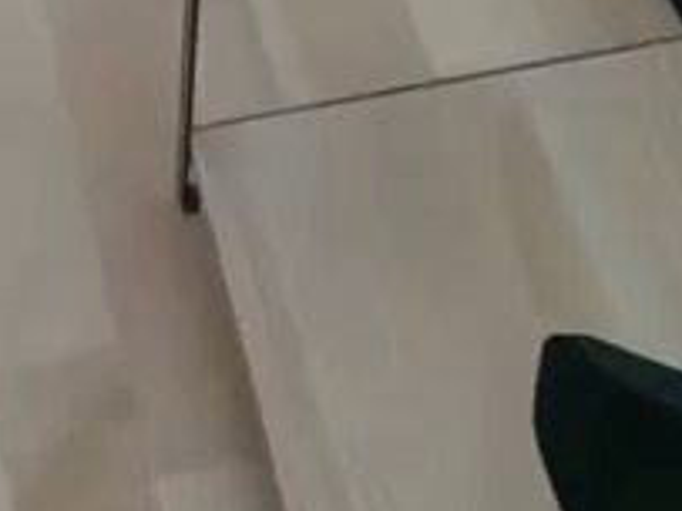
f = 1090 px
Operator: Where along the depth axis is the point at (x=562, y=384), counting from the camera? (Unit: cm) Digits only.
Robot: 11.6
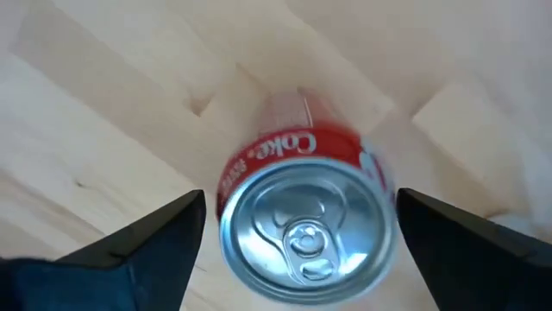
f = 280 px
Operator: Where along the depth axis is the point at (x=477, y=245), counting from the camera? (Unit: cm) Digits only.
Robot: 7.0
